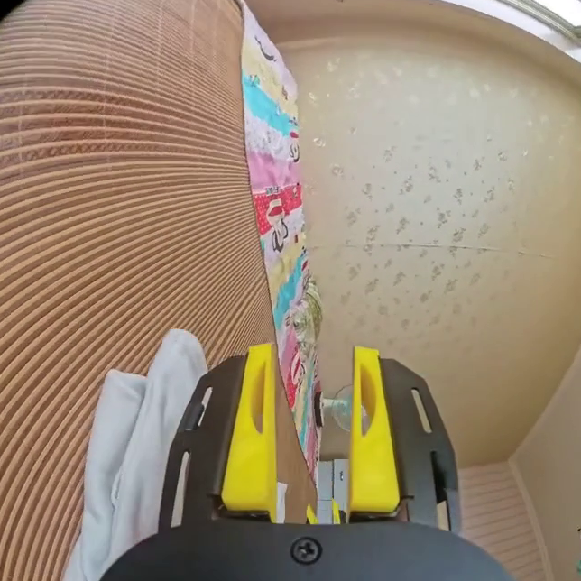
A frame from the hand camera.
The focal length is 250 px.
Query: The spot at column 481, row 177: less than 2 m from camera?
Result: yes
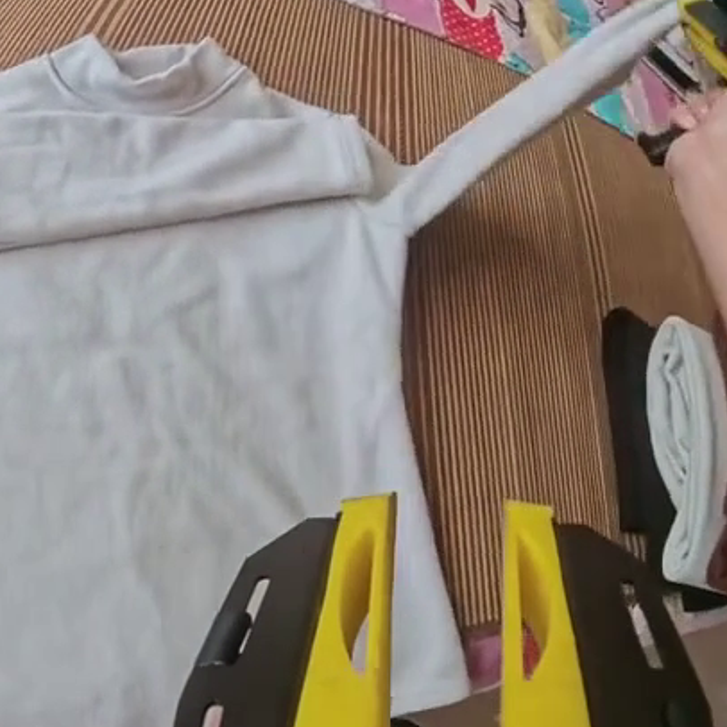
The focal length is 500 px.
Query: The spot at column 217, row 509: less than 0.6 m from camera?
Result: yes
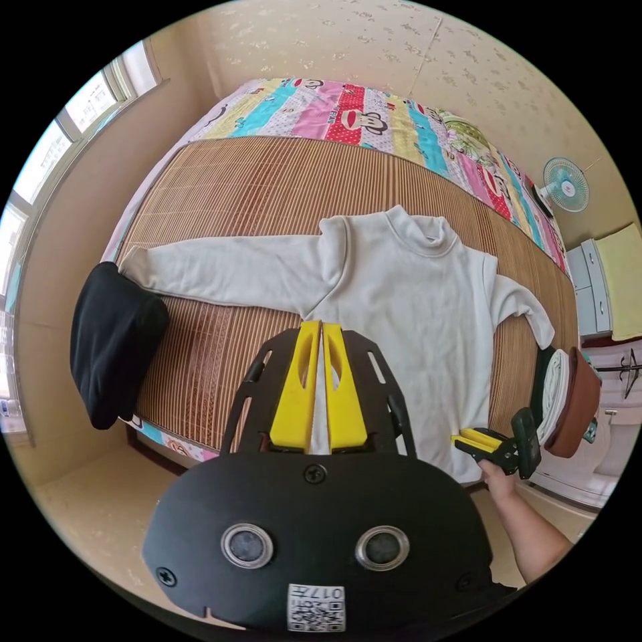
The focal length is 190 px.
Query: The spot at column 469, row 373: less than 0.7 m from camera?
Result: yes
